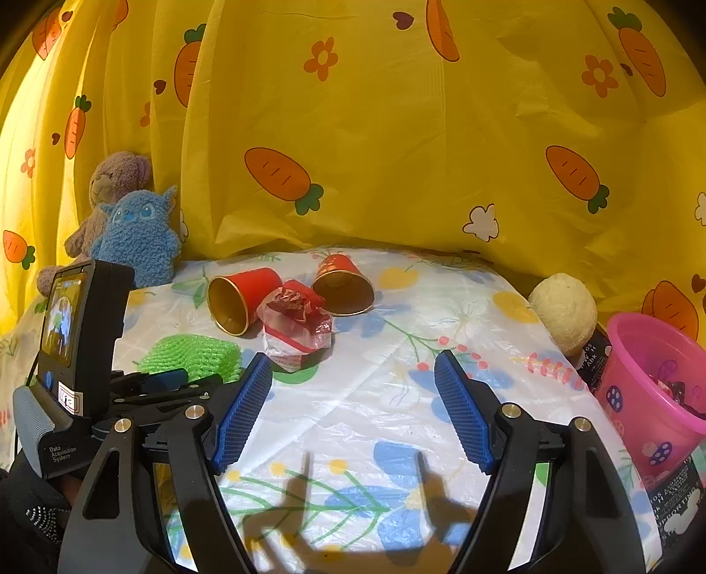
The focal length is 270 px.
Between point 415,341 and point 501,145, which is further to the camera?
point 501,145

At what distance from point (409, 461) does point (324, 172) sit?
428mm

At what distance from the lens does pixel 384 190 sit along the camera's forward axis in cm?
39.2

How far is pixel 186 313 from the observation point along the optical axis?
1.118 feet

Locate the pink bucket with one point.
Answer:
(652, 397)

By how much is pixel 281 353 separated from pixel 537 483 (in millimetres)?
252

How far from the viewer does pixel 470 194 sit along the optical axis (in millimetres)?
345

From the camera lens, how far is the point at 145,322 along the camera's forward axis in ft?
1.025

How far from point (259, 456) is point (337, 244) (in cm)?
38.5

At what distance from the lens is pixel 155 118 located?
0.341 meters

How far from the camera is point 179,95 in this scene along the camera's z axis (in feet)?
1.105

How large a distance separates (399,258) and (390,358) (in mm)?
218

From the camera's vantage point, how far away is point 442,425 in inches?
7.79

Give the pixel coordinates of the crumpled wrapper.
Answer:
(295, 326)

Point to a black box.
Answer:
[593,358]

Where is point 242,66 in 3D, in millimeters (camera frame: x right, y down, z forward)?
(-188, -386, 327)

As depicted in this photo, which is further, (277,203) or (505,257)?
(277,203)

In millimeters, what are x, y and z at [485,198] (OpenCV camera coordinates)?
(196, -132, 348)

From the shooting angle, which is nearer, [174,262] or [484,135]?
[484,135]

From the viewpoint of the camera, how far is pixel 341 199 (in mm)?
442
